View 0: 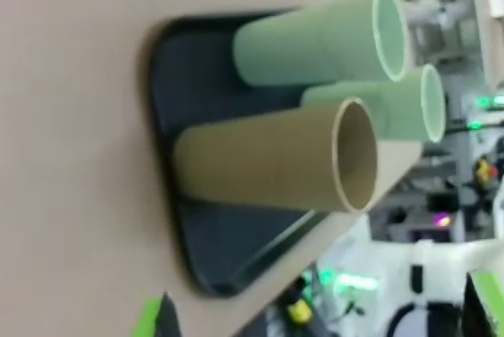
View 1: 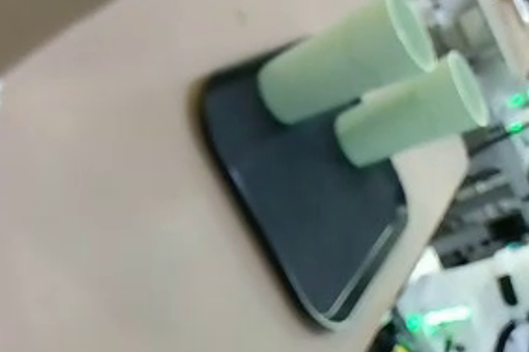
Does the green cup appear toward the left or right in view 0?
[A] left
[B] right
[B]
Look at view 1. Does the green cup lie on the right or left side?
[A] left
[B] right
[B]
